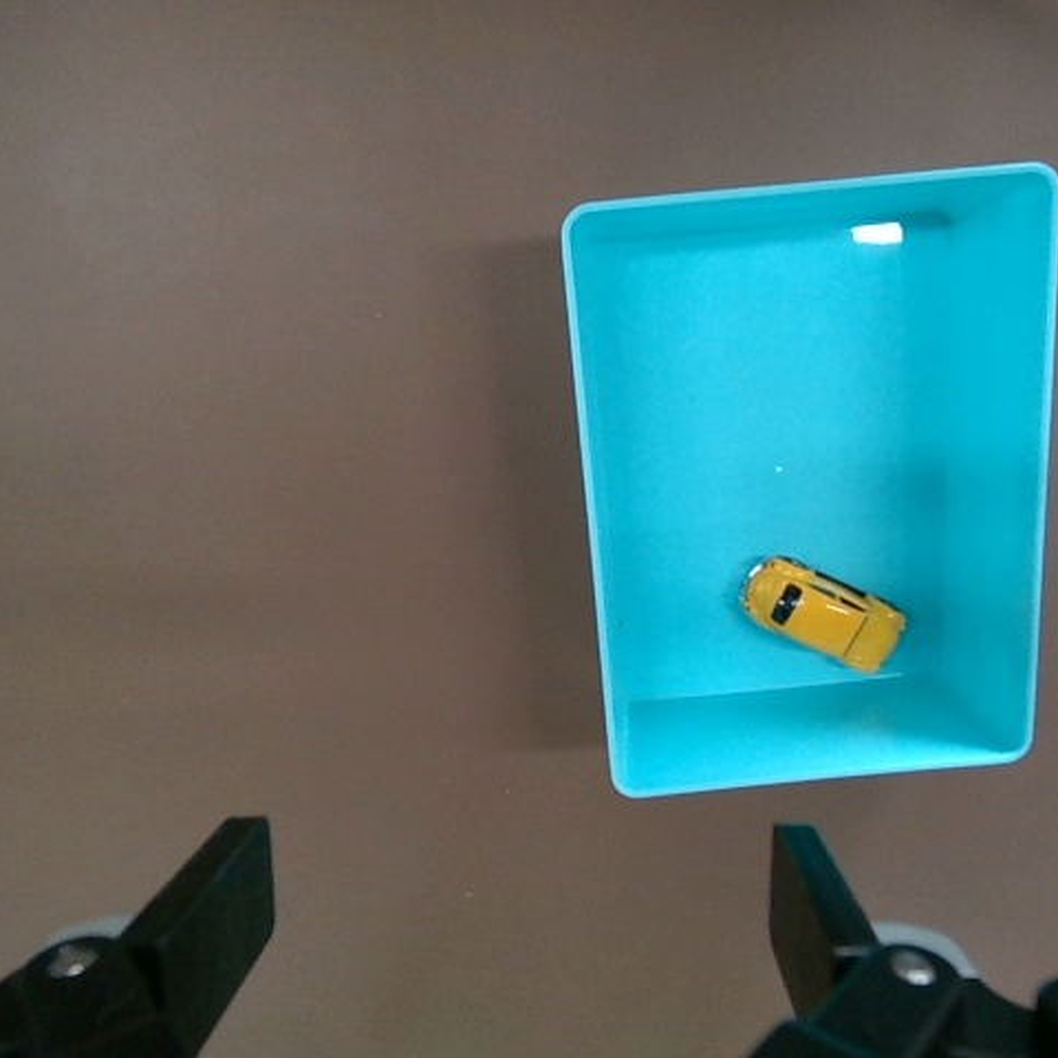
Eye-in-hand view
If the arm's fingers were set just wide enough for the turquoise bin @ 801,375, would they be too wide for the yellow beetle car?
1: yes
2: no
1: yes
I want a half-size crop that excludes the yellow beetle car. Which half do I discard, right or left?
1: left
2: right
2: right
